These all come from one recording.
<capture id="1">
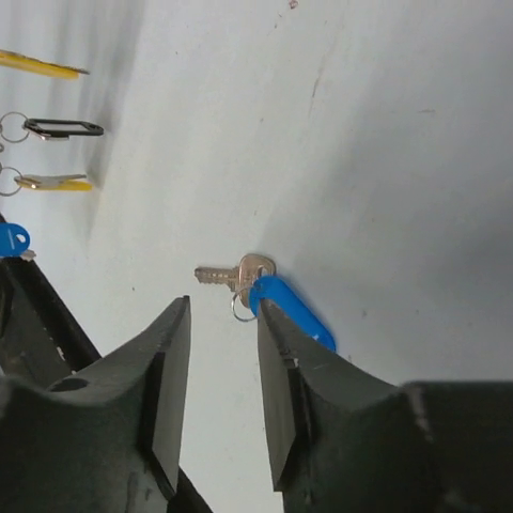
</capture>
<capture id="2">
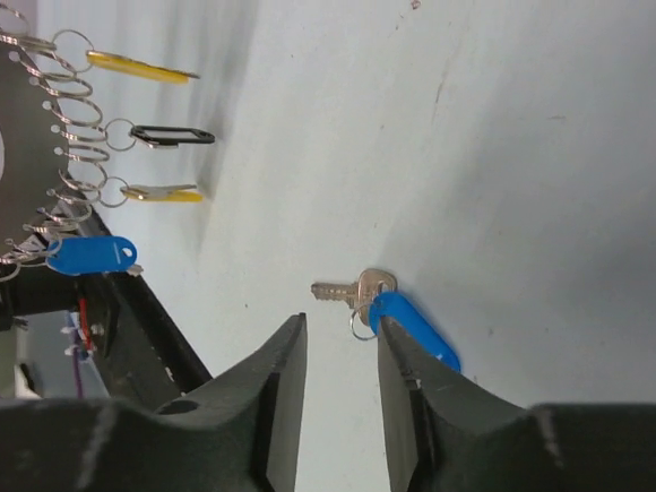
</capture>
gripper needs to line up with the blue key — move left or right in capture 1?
left
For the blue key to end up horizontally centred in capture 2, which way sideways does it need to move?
right
